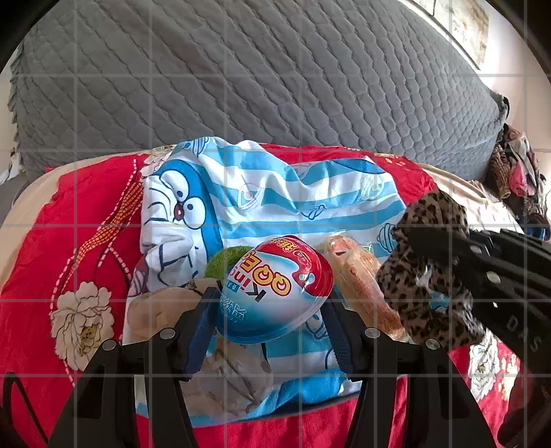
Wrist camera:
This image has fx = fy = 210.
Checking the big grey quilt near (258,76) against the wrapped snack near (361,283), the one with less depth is the wrapped snack.
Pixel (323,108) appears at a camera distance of 0.42 m.
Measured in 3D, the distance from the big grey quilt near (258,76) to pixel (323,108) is 0.17 m.
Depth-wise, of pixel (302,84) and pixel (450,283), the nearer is pixel (450,283).
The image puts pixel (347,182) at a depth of 0.23 m.
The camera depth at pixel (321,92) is 0.40 m.
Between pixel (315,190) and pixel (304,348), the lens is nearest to pixel (304,348).
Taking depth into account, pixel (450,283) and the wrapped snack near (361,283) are 0.07 m apart.
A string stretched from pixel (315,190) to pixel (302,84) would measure 0.32 m.
